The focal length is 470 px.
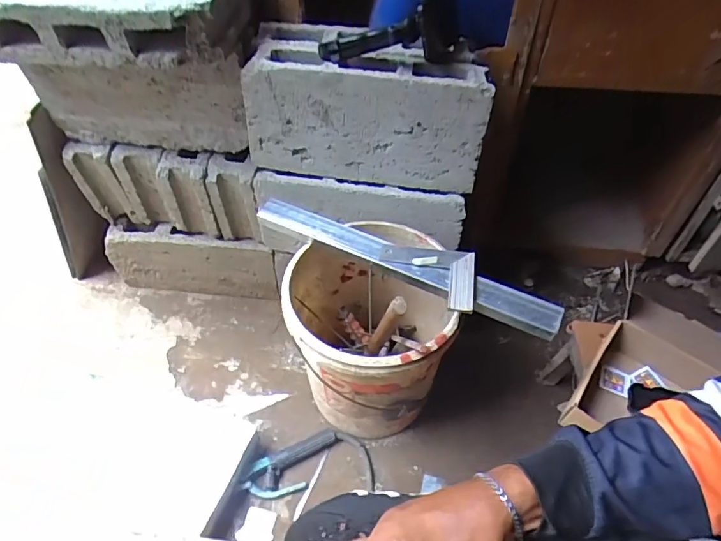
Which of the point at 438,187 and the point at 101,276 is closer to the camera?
the point at 438,187

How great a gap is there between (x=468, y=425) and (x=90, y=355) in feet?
2.853

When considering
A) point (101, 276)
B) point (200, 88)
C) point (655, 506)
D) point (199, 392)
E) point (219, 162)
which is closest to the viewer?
point (655, 506)

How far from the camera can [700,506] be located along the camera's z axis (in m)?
0.347

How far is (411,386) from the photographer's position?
80.2cm

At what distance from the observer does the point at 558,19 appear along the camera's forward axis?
34.66 inches

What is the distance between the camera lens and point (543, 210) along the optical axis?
127.7 centimetres

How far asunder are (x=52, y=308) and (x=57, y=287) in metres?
0.055

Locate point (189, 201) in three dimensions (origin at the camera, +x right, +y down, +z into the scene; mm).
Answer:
(-352, -142, 974)

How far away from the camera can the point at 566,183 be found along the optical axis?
126.7 cm

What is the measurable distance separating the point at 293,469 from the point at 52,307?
0.773 m

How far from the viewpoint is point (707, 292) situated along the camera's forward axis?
1257 mm

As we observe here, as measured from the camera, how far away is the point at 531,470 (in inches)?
13.82

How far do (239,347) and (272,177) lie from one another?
437 mm

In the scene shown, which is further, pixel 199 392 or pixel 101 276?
pixel 101 276

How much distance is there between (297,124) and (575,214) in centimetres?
89.3

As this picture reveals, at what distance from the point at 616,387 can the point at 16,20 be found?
1116mm

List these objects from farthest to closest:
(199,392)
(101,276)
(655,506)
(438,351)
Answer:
(101,276)
(199,392)
(438,351)
(655,506)

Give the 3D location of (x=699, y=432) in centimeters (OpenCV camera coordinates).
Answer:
(25.3, 12.1, 35.3)

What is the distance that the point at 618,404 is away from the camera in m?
0.828

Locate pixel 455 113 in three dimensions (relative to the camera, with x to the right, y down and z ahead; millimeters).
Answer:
(152, -251, 759)

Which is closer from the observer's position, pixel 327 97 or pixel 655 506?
pixel 655 506

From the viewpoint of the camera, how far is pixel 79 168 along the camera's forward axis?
95.8 centimetres
